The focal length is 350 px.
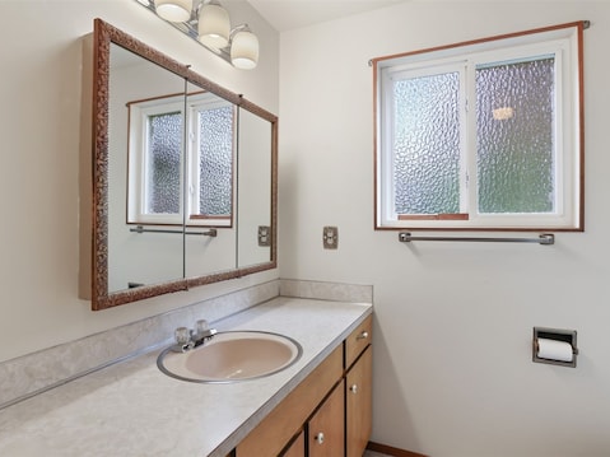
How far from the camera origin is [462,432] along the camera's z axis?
1.73 meters

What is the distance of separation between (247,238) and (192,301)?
442mm

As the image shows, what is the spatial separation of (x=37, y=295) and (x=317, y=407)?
907 millimetres

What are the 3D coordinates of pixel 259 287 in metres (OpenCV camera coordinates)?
(-0.25, 0.31, 1.89)

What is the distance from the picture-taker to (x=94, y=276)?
992 mm

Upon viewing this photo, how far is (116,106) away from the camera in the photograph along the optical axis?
1077 millimetres

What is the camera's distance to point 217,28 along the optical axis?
55.0 inches

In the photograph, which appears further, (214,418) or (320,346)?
(320,346)

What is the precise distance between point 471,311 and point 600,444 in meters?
0.74

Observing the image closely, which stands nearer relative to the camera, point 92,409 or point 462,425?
point 92,409

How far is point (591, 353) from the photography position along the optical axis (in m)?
1.51

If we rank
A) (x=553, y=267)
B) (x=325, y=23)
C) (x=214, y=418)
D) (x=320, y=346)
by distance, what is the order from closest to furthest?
(x=214, y=418), (x=320, y=346), (x=553, y=267), (x=325, y=23)

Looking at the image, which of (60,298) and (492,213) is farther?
(492,213)

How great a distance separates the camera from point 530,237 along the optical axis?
158cm

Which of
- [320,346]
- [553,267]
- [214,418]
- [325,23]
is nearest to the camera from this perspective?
[214,418]

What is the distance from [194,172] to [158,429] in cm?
96

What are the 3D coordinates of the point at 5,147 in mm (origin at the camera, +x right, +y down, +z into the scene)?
(-720, -196, 857)

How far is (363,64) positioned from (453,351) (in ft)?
5.16

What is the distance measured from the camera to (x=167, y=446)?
0.70 m

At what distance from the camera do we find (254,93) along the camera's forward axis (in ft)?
6.07

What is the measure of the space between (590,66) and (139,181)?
1.88m

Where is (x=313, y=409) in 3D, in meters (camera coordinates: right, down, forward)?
(0.03, 0.61, 1.18)

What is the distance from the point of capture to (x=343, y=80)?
1.94 m
